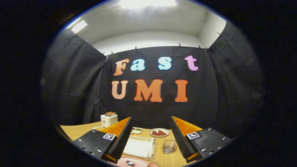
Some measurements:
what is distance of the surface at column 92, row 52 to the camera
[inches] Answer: Around 36 in.
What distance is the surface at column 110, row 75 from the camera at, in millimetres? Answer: It's roughly 1113 mm from the lens.
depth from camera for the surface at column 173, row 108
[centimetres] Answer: Somewhere near 79 cm.
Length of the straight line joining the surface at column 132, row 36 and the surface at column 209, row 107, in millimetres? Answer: About 2304 mm, straight-line.
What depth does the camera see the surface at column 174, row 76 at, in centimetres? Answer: The camera is 88 cm from the surface at column 174, row 76.
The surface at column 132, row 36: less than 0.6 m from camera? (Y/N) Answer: N
